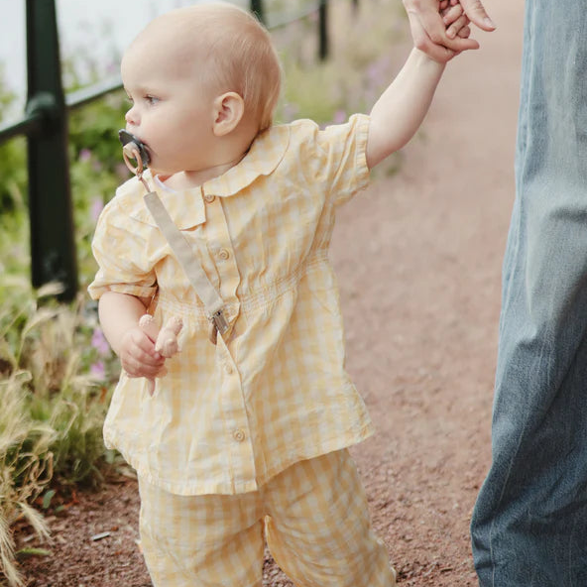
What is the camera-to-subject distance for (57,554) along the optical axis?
85.6 inches

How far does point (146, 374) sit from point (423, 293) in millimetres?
2500

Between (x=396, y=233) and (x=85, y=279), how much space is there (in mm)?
1662

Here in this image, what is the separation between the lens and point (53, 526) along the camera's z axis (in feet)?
7.44

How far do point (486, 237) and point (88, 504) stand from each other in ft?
8.47

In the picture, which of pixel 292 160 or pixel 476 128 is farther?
pixel 476 128

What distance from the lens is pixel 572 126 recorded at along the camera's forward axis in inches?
53.3

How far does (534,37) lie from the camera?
1.43 meters

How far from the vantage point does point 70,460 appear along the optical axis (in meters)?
2.44

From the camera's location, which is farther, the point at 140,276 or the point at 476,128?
the point at 476,128

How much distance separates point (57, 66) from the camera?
2.93 meters

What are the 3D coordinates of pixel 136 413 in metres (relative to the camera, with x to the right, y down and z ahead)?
(-0.25, 0.19, 1.61)

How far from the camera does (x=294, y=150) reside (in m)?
1.52

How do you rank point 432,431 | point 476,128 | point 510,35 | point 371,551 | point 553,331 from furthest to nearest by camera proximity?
point 510,35 > point 476,128 > point 432,431 > point 371,551 > point 553,331

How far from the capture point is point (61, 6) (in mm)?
6518

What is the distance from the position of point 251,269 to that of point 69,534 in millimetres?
1008

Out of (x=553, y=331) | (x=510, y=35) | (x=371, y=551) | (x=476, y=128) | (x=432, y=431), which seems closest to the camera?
(x=553, y=331)

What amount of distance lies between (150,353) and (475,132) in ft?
18.4

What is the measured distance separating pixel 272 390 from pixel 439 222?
10.7 feet

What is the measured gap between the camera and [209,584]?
167cm

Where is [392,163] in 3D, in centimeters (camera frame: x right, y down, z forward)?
(54, -72, 561)

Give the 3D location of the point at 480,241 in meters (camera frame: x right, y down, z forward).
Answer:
(0.81, -0.23, 4.41)

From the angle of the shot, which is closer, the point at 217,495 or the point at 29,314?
the point at 217,495
